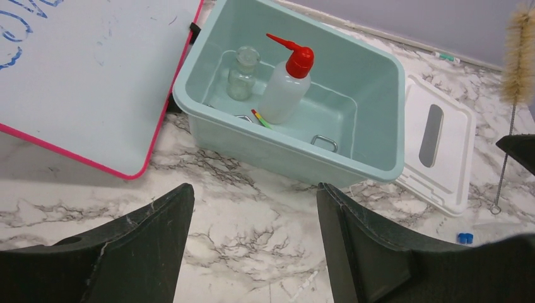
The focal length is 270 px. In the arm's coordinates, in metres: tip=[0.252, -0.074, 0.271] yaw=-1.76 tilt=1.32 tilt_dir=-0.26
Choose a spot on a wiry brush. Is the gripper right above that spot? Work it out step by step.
Wiry brush: pixel (518, 71)
Where the gripper would land: (212, 245)
Error right in the image ~ 0.254 m
Error up in the image ~ 0.136 m
Image right, in the arm's axes = (cos(yaw), sin(yaw)) = (cos(-1.76), sin(-1.76)) = (-0.188, -0.982)
Image up, in the arm's axes = (-sin(yaw), cos(yaw)) = (0.982, -0.188)
Move = error right * image right + error up * image up = 0.254 * (-0.188, -0.982) + 0.136 * (0.982, -0.188) = (0.086, -0.275) m
Goal = tip + move = (0.252, -0.074) + (0.086, -0.275) = (0.338, -0.349) m
Length of the move = sqrt(0.086**2 + (-0.275)**2) = 0.288 m
Lined up (within 0.02 m)? 0.288 >= 0.02, so no
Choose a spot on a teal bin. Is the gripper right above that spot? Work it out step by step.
Teal bin: pixel (348, 117)
Where the gripper would land: (212, 245)
Error right in the image ~ 0.226 m
Error up in the image ~ 0.231 m
Image right, in the arm's axes = (cos(yaw), sin(yaw)) = (cos(-1.76), sin(-1.76)) = (-0.188, -0.982)
Image up, in the arm's axes = (-sin(yaw), cos(yaw)) = (0.982, -0.188)
Move = error right * image right + error up * image up = 0.226 * (-0.188, -0.982) + 0.231 * (0.982, -0.188) = (0.184, -0.265) m
Goal = tip + move = (0.252, -0.074) + (0.184, -0.265) = (0.436, -0.339) m
Length of the move = sqrt(0.184**2 + (-0.265)**2) = 0.323 m
Lined up (within 0.02 m)? 0.323 >= 0.02, so no
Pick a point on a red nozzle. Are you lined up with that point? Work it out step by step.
Red nozzle: pixel (299, 63)
Where the gripper would land: (212, 245)
Error right in the image ~ 0.083 m
Error up in the image ~ 0.217 m
Image right, in the arm's axes = (cos(yaw), sin(yaw)) = (cos(-1.76), sin(-1.76)) = (-0.188, -0.982)
Image up, in the arm's axes = (-sin(yaw), cos(yaw)) = (0.982, -0.188)
Move = error right * image right + error up * image up = 0.083 * (-0.188, -0.982) + 0.217 * (0.982, -0.188) = (0.197, -0.122) m
Goal = tip + move = (0.252, -0.074) + (0.197, -0.122) = (0.449, -0.196) m
Length of the move = sqrt(0.197**2 + (-0.122)**2) = 0.232 m
Lined up (within 0.02 m)? 0.232 >= 0.02, so no
